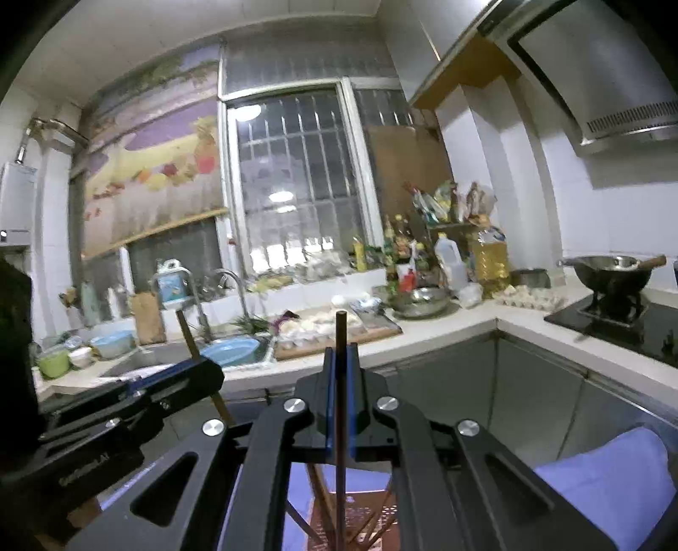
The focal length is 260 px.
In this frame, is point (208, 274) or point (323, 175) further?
point (323, 175)

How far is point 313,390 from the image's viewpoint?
8.8cm

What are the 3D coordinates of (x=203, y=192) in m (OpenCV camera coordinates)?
(-0.692, -0.492, 1.113)

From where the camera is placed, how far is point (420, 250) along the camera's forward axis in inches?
42.47

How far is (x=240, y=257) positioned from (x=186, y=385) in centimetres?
120.4

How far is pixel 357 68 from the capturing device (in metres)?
1.176

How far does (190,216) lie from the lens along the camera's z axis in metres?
1.115

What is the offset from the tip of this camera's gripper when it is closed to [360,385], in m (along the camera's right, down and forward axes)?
(0.006, -0.002, -0.038)

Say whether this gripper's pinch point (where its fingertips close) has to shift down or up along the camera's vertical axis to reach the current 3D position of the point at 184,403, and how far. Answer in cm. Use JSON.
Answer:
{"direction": "down", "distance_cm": 1.9}

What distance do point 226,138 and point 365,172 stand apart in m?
0.771

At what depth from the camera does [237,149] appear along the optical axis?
118.0cm

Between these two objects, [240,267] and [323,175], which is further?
[323,175]

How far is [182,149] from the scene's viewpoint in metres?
1.054

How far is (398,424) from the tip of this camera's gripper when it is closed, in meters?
0.062

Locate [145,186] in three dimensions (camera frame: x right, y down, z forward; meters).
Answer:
(-1.059, -0.565, 1.038)

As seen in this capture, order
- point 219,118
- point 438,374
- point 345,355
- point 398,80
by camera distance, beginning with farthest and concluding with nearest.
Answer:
point 398,80
point 219,118
point 438,374
point 345,355

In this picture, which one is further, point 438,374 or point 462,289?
point 462,289

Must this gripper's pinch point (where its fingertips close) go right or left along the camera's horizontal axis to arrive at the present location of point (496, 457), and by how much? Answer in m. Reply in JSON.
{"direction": "right", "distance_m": 0.041}

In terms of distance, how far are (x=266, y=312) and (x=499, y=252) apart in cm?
102.6

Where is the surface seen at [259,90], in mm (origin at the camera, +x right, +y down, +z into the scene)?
(-453, -1113, 1090)

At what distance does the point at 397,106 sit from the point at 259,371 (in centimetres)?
163.6

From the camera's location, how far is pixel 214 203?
1.133m

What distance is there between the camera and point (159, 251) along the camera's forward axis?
1.134m

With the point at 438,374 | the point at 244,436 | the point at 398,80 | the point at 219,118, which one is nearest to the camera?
the point at 244,436

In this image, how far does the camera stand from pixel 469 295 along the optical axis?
89.5 centimetres

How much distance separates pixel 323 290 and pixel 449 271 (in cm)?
55.3

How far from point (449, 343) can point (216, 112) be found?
154.5 centimetres
